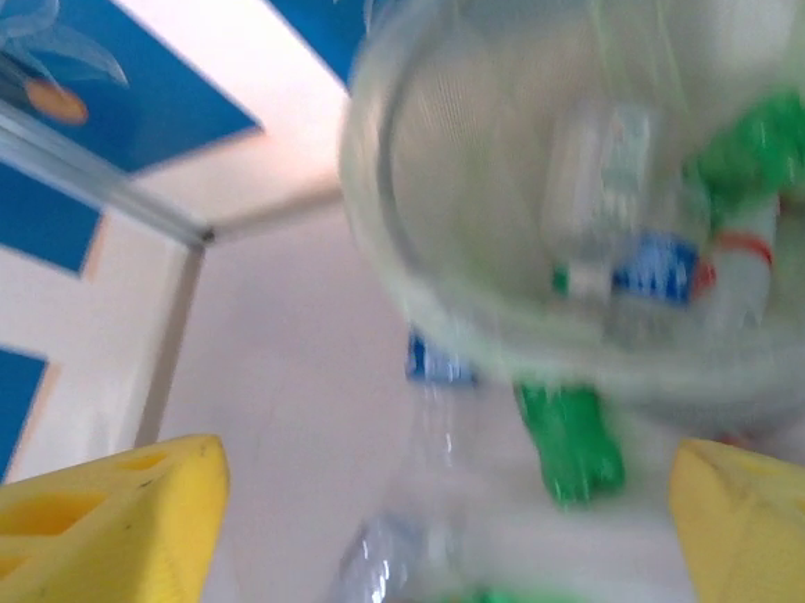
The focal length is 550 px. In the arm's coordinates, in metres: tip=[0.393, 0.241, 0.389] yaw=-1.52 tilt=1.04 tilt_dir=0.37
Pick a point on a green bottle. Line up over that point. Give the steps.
Green bottle: at (770, 146)
Going straight down, the gripper lands at: (688, 541)
Offset right in the picture ≈ 0.103 m
Offset up in the picture ≈ 0.217 m
Picture right, in the arm's axes = (cos(yaw), sin(yaw)) = (cos(-1.52), sin(-1.52)) = (0.051, -0.999)
Picture up, in the arm's axes = (-sin(yaw), cos(yaw)) = (0.999, 0.051)
Move = offset right · picture right + offset up · picture up = 0.103 · (0.051, -0.999) + 0.217 · (0.999, 0.051) = (0.222, -0.092) m
New position = tip + move = (0.393, 0.241) + (0.222, -0.092) = (0.615, 0.149) m
Length of the move = √(0.222² + (-0.092)²) = 0.240 m
Already lined up (within 0.02 m)? 0.240 ≥ 0.02, so no
